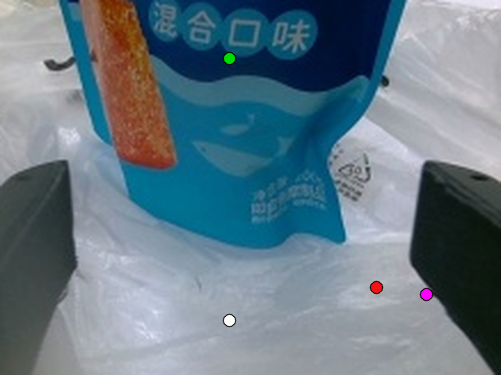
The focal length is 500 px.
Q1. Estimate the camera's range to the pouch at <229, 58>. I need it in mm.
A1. Roughly 166 millimetres.

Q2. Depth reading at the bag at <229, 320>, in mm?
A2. Roughly 195 millimetres.

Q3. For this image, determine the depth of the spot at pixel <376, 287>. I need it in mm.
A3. Roughly 208 millimetres.

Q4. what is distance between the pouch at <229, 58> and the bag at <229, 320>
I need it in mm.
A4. Roughly 100 millimetres.

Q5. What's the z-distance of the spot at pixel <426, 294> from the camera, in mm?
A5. Roughly 206 millimetres.

